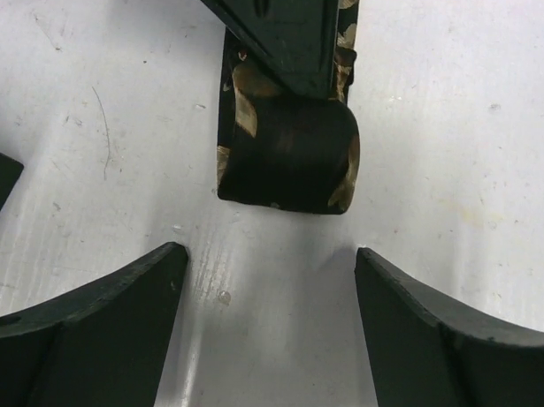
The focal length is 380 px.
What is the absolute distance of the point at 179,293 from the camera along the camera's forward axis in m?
0.14

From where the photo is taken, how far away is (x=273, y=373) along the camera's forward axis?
146 mm

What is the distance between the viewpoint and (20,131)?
0.16 m

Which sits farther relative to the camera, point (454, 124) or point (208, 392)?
point (454, 124)

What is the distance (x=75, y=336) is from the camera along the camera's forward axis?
0.07m

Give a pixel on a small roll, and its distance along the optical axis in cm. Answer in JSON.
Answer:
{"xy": [288, 157], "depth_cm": 13.4}

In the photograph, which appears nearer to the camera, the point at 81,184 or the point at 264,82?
the point at 264,82

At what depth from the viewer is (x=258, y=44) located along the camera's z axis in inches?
4.95

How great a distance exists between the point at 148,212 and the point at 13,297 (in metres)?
0.06

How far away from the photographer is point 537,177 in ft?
0.54

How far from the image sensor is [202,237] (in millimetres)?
156

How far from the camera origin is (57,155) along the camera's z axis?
16.1 centimetres

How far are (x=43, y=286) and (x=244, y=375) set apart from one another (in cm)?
8.6

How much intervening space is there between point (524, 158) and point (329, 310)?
4.34 inches

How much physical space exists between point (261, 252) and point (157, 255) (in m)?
0.04

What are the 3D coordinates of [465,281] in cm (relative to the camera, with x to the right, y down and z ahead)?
(8.0, 3.2, 15.5)

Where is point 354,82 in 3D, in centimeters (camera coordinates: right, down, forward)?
(3.7, -5.4, 17.1)

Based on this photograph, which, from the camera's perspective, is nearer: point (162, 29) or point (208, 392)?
point (208, 392)
